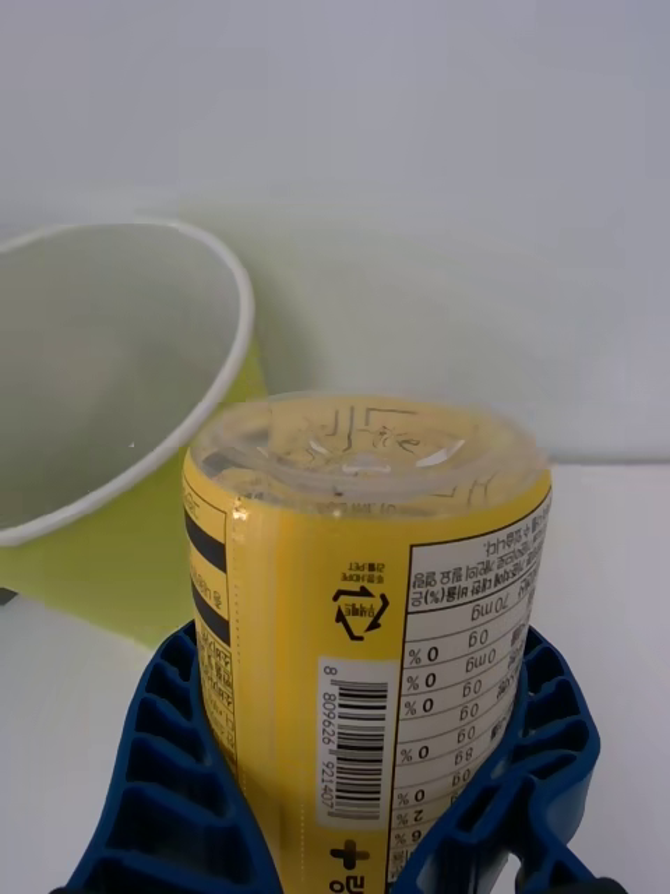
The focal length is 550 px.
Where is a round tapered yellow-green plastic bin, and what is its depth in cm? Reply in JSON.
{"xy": [105, 365], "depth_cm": 37.6}
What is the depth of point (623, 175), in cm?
25.4
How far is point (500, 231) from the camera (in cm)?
28.7
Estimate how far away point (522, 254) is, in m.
0.296
